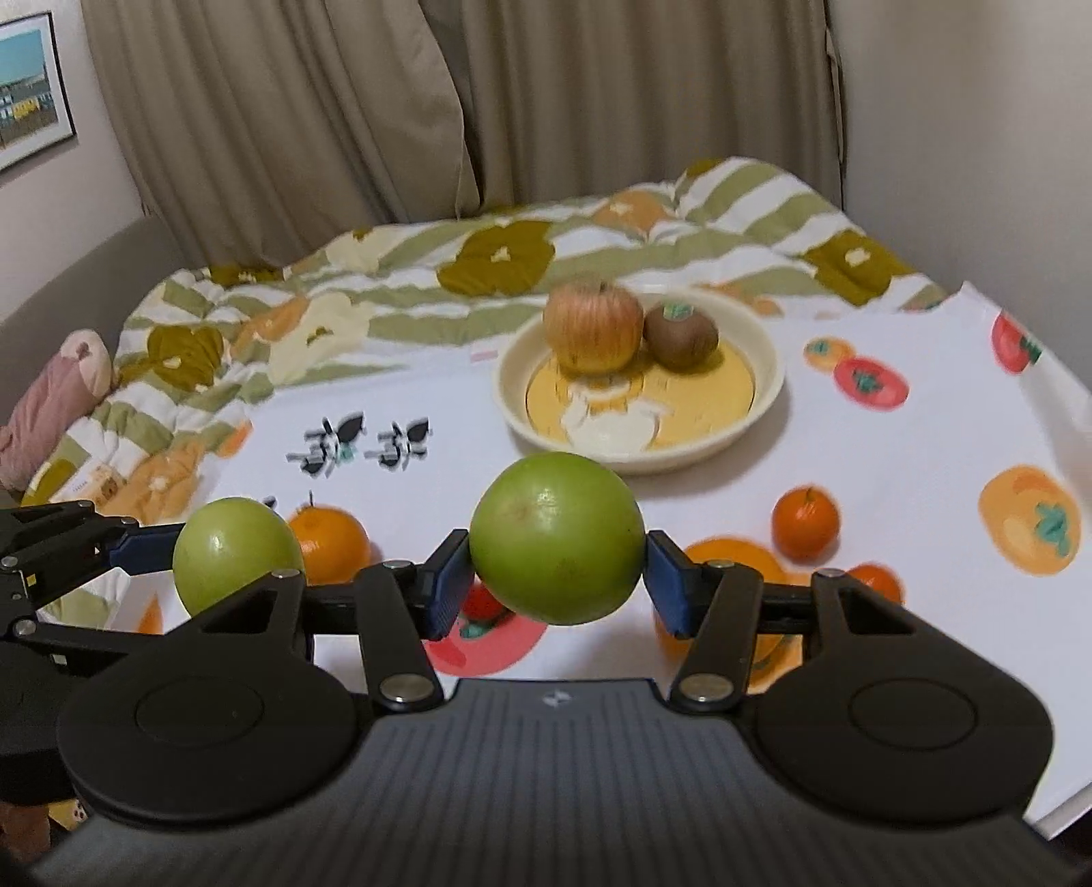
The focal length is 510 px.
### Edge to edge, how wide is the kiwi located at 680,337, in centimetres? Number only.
5.4

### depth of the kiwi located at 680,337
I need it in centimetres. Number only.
34.5

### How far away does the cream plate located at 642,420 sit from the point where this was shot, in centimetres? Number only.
33.3

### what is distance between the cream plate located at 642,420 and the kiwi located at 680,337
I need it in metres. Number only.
0.067

